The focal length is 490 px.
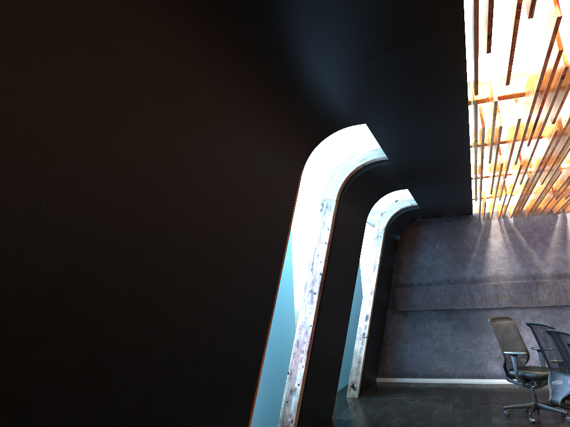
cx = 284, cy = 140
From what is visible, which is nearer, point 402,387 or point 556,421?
point 556,421

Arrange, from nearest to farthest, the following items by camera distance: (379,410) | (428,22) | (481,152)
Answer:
(428,22), (481,152), (379,410)

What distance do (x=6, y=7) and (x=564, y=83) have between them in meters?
3.53

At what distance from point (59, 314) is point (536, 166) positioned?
5.42 metres

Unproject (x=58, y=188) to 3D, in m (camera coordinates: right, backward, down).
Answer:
(-0.92, -1.98, 0.19)

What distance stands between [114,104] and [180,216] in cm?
84

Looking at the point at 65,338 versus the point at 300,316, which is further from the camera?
the point at 300,316

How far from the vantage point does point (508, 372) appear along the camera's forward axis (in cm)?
646

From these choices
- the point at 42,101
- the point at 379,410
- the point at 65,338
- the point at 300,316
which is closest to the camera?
the point at 42,101

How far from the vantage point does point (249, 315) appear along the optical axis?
3.80 metres

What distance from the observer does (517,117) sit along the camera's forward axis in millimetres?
4115

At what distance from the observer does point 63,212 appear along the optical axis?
202cm

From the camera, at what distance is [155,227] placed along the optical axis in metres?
2.59

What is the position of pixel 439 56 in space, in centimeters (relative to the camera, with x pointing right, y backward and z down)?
(103, -325, -55)

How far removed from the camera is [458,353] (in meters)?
9.16

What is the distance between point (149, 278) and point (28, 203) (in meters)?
0.92

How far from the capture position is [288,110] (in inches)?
147

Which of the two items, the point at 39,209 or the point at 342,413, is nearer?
the point at 39,209

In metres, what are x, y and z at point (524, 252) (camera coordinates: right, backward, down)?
(4.55, -9.27, 2.12)

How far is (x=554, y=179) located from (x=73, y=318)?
614 centimetres

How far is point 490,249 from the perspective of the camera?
9.49 meters

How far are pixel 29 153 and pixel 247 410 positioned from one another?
3.08 meters

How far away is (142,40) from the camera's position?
7.61 feet
